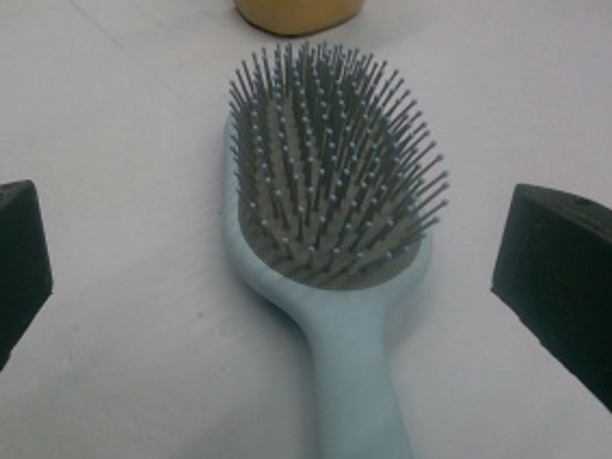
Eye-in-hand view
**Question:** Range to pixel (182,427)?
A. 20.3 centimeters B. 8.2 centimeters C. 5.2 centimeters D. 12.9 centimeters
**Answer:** D

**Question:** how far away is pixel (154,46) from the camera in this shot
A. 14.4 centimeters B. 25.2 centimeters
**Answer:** B

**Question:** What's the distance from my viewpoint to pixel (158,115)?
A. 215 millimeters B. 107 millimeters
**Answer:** A

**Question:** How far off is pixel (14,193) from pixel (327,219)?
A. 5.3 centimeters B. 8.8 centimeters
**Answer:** B

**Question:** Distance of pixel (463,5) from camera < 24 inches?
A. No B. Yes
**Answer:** B

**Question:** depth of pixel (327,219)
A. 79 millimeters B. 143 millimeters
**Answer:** B

